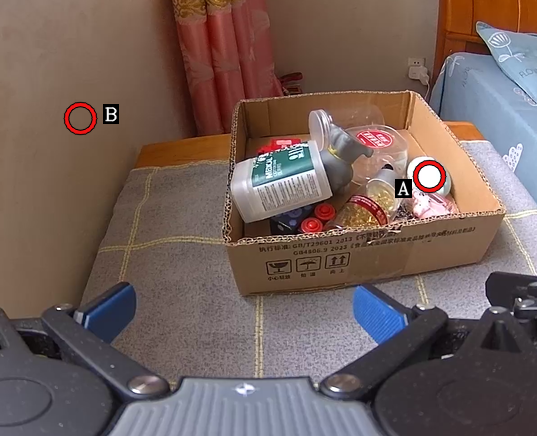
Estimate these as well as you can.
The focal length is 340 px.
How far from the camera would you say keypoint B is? about 34.2 cm
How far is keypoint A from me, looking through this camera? about 33.9 cm
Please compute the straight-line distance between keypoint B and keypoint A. about 40.6 cm
